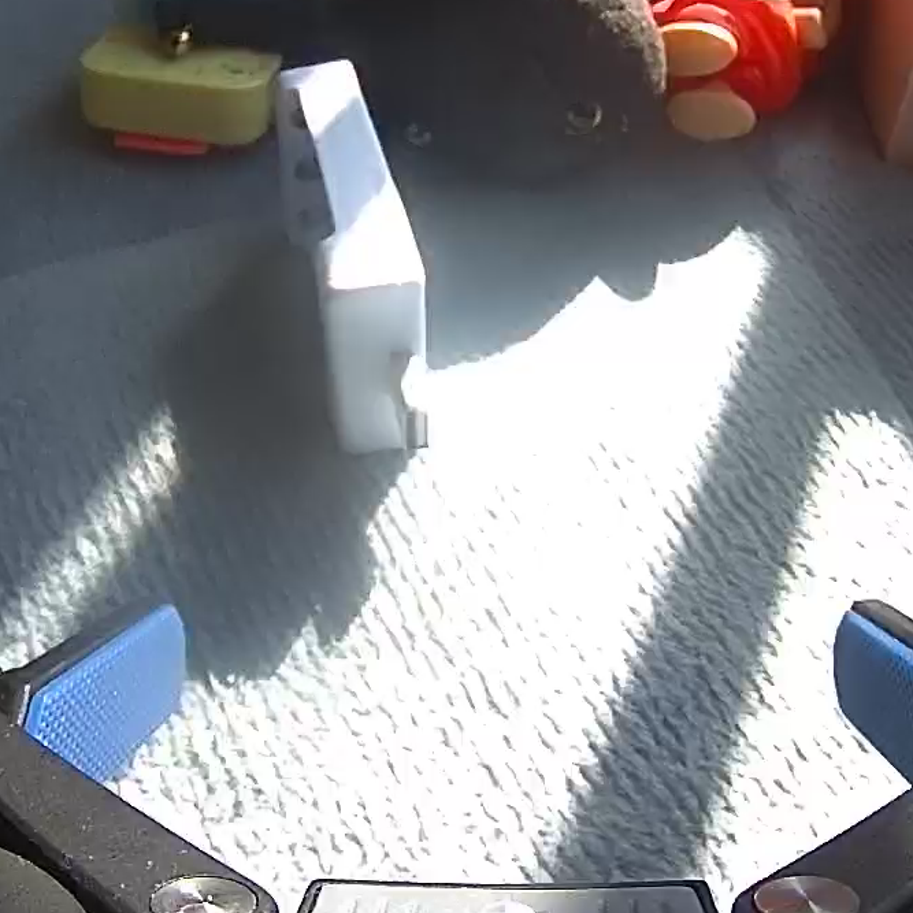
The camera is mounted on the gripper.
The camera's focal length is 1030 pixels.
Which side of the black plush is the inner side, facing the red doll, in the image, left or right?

Right.

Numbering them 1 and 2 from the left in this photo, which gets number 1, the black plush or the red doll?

The black plush.

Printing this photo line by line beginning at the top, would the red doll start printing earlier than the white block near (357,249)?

Yes.

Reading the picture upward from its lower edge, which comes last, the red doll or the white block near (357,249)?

The red doll.

